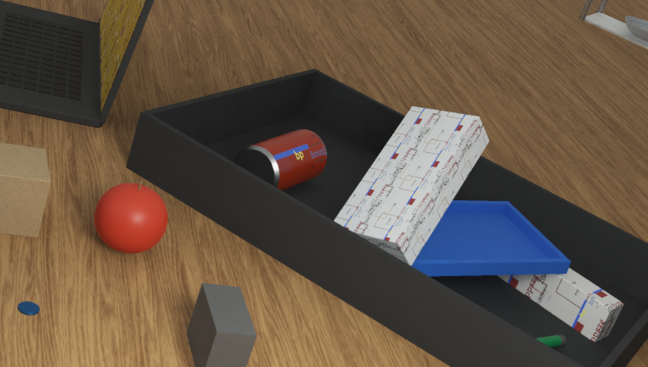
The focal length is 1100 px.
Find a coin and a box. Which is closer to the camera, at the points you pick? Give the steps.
Coin: pixel (28, 308), depth ≈ 100.9 cm
Box: pixel (414, 180), depth ≈ 122.8 cm
Compare the depths: 100.9 < 122.8
Closer to the camera: coin
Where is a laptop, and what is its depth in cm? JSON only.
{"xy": [66, 60], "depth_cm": 152.5}
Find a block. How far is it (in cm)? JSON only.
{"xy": [221, 328], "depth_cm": 97.5}
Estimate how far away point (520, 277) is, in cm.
134.7
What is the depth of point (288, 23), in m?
2.04
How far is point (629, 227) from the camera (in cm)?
166.6
